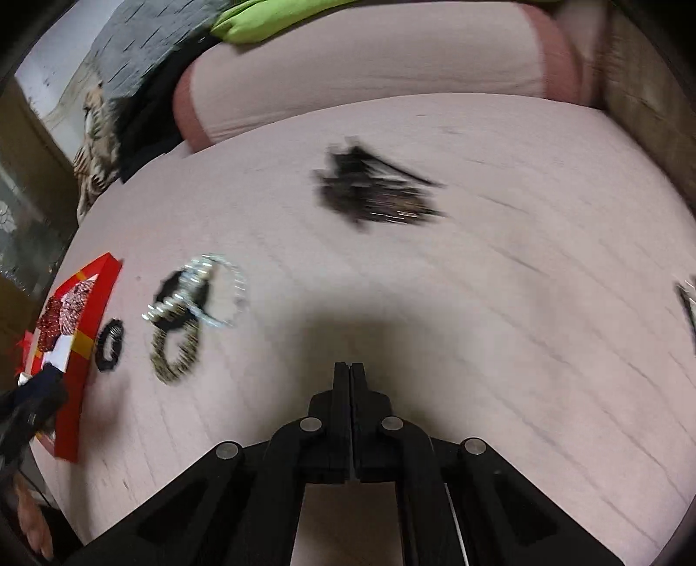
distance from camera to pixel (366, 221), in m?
0.184 m.
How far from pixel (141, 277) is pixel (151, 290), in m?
0.041 m.
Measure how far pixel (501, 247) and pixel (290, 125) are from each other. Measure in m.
0.345 m.
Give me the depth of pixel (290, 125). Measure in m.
0.333 m.
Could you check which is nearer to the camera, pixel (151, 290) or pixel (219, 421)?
Pixel (219, 421).
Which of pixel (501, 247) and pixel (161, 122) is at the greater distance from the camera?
Pixel (161, 122).
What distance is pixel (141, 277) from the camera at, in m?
0.238 m.
